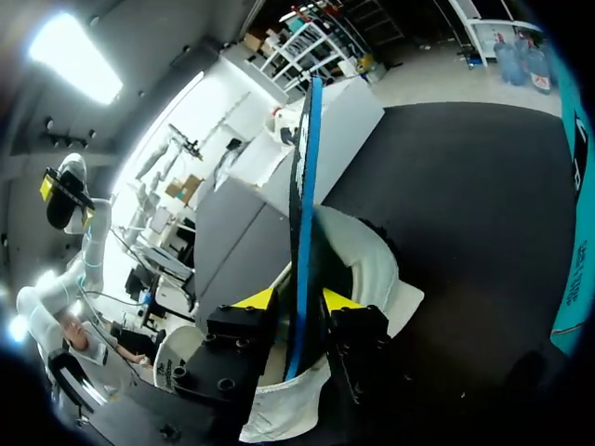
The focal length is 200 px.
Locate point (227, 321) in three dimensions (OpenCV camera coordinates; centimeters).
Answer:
(-3.1, 4.4, 7.2)

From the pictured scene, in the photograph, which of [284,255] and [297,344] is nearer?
[297,344]

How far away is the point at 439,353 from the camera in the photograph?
0.327 ft

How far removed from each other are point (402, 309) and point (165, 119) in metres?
5.067

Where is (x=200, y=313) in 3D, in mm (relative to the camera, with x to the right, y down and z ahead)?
(-265, 253, 435)

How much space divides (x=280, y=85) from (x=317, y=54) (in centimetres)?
141.6

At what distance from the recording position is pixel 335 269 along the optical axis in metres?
0.116

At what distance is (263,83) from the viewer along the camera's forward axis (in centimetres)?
394.9

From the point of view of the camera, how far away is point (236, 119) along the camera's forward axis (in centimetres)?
399.2

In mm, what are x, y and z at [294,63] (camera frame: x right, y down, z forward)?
(-105, -3063, 2989)

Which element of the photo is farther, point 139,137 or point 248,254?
point 139,137

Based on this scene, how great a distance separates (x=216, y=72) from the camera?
341.7 centimetres

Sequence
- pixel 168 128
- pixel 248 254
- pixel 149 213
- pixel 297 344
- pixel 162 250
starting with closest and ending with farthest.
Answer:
1. pixel 297 344
2. pixel 248 254
3. pixel 168 128
4. pixel 149 213
5. pixel 162 250

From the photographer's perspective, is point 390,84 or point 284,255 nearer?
point 284,255

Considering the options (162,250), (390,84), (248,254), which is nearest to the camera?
(248,254)

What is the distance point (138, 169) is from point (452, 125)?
64.80 inches

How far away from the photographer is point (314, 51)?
2897 millimetres

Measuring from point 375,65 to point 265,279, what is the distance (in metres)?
3.380

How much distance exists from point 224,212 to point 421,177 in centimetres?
70.7

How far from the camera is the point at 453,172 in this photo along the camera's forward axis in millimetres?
174

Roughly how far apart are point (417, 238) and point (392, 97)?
7.933ft

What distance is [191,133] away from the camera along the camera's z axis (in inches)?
144.05

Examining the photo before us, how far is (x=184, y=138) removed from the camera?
1.247 m
